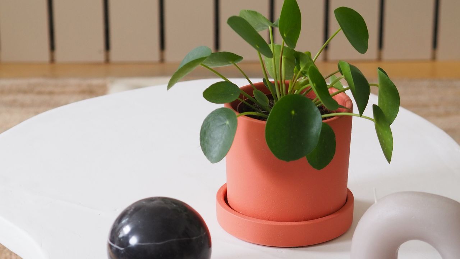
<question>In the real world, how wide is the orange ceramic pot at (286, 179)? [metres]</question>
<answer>0.119 metres</answer>
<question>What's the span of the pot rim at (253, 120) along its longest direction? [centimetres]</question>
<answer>13.0 centimetres</answer>
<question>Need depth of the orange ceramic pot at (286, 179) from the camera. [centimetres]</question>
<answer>82.3 centimetres</answer>
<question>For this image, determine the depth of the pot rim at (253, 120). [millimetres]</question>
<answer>811 millimetres</answer>
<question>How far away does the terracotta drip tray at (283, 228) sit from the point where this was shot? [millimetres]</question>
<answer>832 millimetres</answer>
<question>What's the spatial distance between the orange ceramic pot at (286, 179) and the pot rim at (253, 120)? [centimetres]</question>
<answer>6.8 centimetres</answer>
